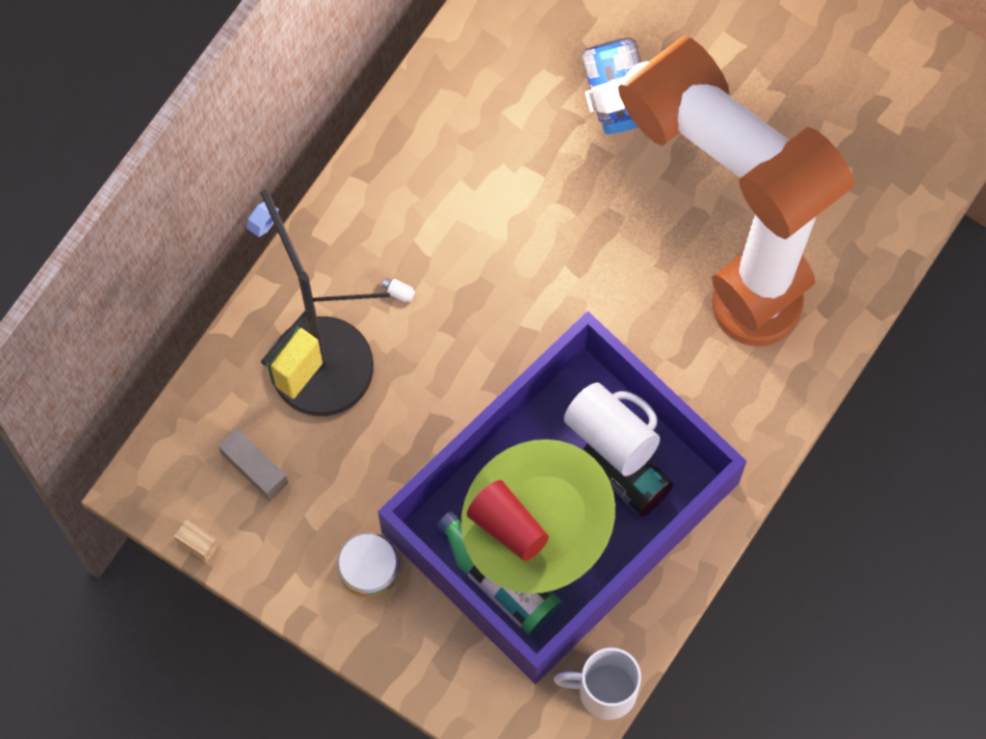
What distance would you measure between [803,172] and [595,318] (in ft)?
1.617

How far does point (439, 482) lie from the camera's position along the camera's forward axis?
12.518ft

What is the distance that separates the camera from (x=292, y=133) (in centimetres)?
399.6

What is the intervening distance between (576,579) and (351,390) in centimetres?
41.0

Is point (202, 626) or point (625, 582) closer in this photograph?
point (625, 582)

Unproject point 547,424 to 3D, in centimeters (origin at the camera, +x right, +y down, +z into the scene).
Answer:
(7.6, 7.7, 387.2)

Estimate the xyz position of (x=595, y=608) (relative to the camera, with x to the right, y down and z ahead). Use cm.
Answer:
(13.6, 31.6, 367.8)

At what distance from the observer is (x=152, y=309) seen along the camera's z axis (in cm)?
387.5

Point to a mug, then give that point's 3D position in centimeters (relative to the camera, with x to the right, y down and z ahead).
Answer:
(613, 427), at (16.2, 7.8, 372.5)

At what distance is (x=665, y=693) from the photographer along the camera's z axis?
4.390m

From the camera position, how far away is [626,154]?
3.992 metres

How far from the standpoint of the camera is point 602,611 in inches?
147.19

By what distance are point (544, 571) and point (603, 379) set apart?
319mm

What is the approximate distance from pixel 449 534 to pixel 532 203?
511mm

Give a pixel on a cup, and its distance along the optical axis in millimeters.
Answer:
[507, 521], 3698 millimeters

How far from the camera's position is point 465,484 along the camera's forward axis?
12.624 ft

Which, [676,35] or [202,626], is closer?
[676,35]

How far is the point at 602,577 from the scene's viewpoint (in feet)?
12.498

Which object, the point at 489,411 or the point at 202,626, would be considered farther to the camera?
the point at 202,626
